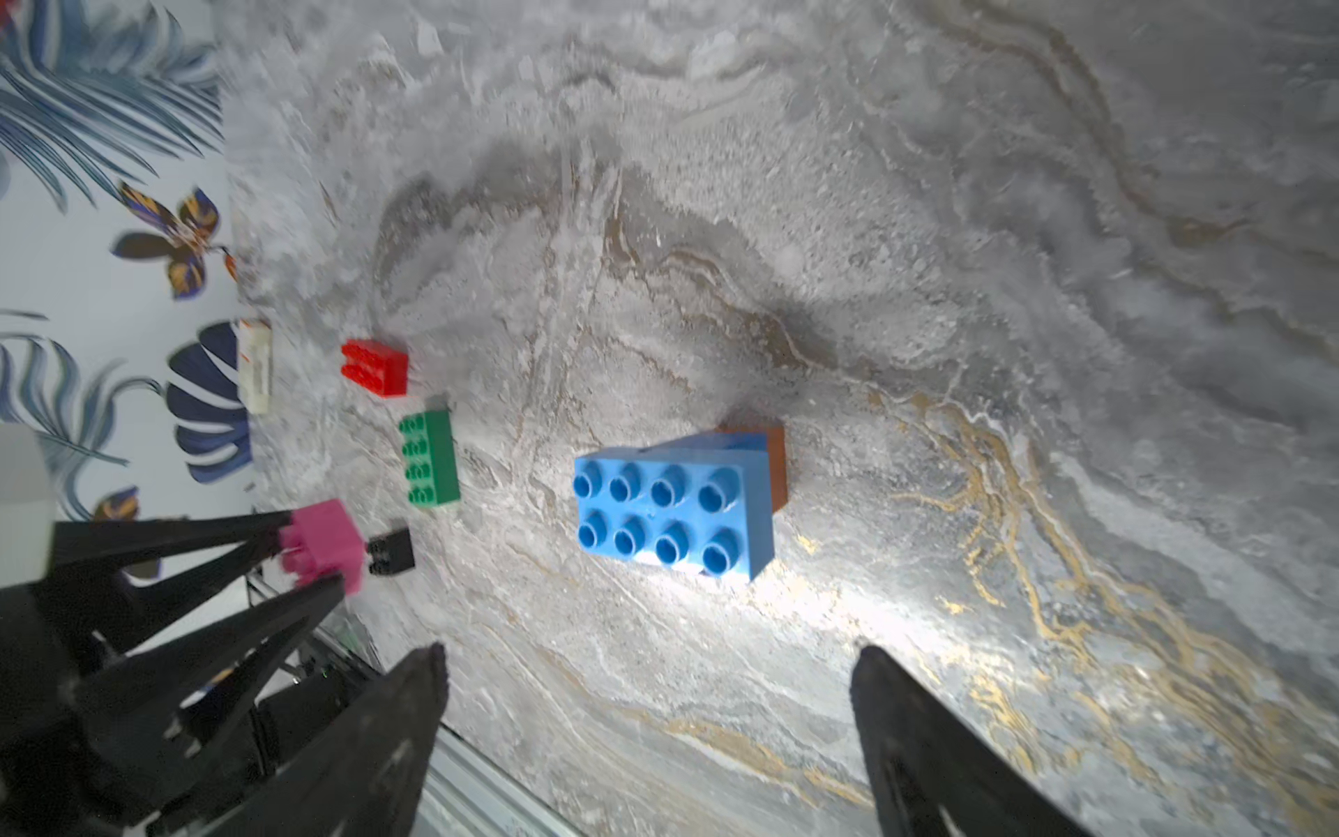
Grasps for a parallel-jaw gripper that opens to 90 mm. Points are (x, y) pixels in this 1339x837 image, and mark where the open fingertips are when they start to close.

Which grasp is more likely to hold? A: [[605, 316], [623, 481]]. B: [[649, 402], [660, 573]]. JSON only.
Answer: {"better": "B", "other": "finger_hits_object"}

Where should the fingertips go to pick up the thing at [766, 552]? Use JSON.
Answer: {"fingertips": [[658, 401], [689, 578]]}

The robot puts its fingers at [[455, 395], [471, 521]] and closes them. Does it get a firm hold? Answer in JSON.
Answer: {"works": false, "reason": "misses"}

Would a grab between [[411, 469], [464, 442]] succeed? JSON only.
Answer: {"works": true}

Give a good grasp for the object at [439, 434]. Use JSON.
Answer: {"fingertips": [[429, 404], [444, 511]]}

